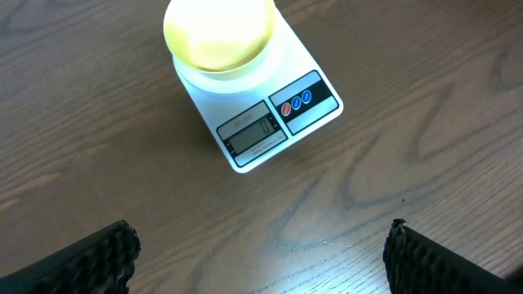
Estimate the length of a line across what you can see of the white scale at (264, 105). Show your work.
True size ≈ 15.0 cm
Edge pixels: (203, 118), (309, 54)
Size in the image = √((309 - 203)² + (118 - 54)²) = 124 px
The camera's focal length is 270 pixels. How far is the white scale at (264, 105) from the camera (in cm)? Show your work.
Depth = focal length · true size / size in the image = 270 · 15.0 / 124 = 32.7 cm
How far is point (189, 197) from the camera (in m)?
0.322
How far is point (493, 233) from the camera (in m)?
0.288
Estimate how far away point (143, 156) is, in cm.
33.7
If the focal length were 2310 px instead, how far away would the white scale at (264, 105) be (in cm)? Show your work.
Depth = focal length · true size / size in the image = 2310 · 15.0 / 124 = 279.4 cm
